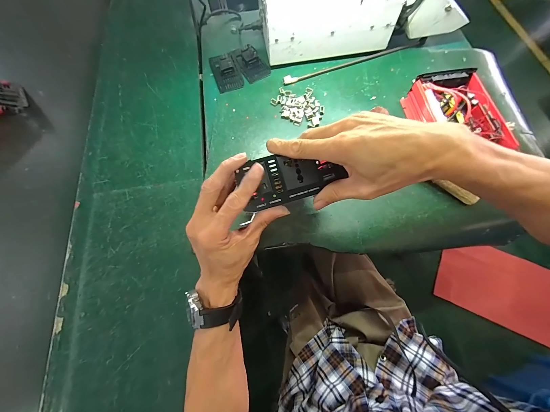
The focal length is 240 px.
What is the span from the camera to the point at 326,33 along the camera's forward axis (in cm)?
58.4

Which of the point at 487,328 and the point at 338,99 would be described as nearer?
the point at 338,99

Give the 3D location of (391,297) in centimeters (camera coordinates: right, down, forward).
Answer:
(26.0, 20.4, 52.8)

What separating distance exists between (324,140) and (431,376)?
1.607ft

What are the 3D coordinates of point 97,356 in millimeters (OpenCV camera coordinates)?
(-313, 266, 418)

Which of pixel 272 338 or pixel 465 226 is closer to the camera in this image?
pixel 465 226

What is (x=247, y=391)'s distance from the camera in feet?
1.101

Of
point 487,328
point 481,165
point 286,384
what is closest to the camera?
point 481,165

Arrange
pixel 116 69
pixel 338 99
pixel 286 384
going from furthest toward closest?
pixel 116 69, pixel 338 99, pixel 286 384

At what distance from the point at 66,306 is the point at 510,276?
1600mm

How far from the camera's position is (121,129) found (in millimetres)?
594

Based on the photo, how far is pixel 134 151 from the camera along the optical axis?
1.879ft

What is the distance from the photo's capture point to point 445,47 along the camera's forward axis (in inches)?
26.09

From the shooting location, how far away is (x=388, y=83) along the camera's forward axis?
61.4 cm

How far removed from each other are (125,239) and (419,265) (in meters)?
1.193

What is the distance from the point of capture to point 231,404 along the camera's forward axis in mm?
306

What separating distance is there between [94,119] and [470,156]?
0.769 meters

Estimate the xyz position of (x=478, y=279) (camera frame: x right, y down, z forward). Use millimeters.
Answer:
(998, 363, 1164)

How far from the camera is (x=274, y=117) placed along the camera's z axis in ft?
1.949

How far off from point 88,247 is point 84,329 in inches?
6.10

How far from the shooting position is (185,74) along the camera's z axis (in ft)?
2.154

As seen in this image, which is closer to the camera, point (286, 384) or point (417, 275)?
point (286, 384)

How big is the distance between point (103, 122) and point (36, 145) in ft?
0.636
